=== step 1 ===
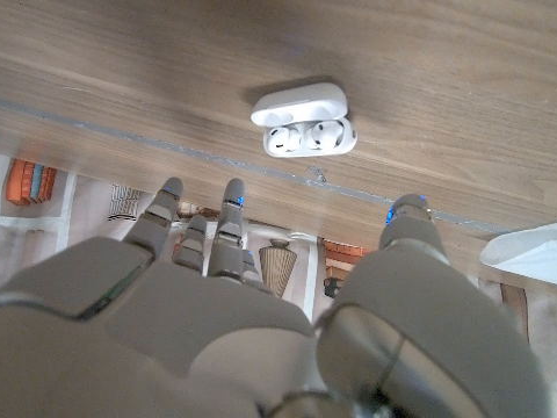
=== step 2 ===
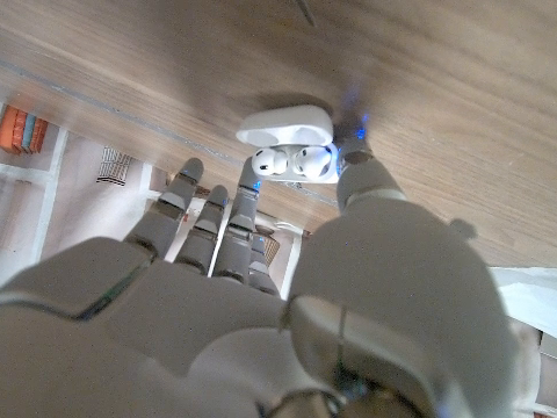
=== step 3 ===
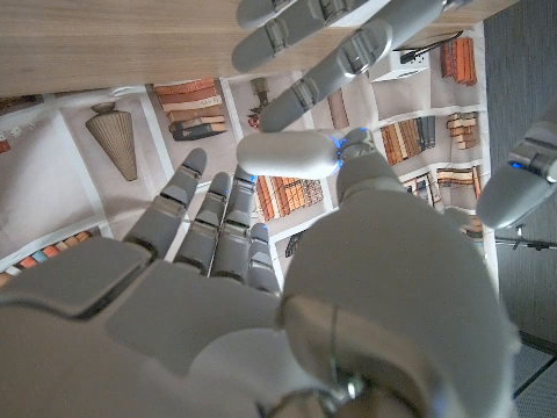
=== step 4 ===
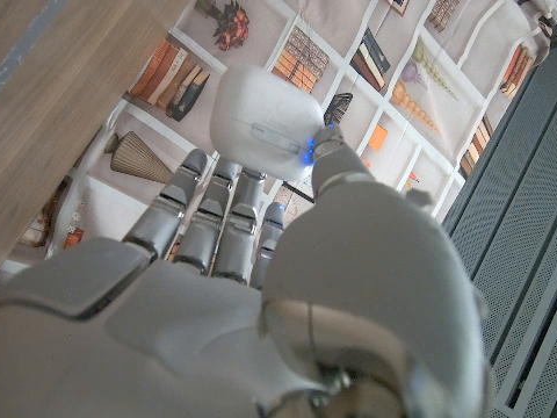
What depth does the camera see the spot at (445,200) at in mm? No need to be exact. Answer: 811 mm
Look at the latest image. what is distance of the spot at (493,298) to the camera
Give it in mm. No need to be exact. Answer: 1211 mm
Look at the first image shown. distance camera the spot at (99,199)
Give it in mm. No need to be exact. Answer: 500 mm
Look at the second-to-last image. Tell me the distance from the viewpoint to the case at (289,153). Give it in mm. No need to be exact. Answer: 131 mm
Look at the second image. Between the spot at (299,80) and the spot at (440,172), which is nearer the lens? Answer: the spot at (299,80)
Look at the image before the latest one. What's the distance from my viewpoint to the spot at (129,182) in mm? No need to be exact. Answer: 489 mm
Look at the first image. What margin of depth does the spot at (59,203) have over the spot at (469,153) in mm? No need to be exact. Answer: 292 mm
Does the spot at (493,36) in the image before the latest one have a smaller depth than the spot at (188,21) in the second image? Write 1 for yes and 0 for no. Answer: 0
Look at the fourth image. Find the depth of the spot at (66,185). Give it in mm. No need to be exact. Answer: 437 mm
